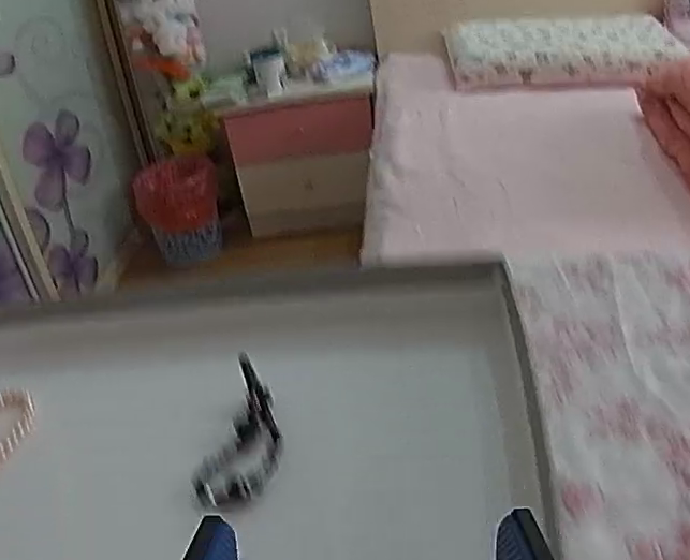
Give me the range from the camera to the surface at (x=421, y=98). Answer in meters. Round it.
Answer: about 1.67m
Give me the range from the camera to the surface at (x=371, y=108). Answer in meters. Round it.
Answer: about 1.86m
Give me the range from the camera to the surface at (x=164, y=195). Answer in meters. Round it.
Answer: about 1.94m
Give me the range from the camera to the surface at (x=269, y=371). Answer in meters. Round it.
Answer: about 0.31m
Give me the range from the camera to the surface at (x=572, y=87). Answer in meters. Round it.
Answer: about 1.59m
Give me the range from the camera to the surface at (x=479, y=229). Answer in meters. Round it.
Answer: about 1.05m
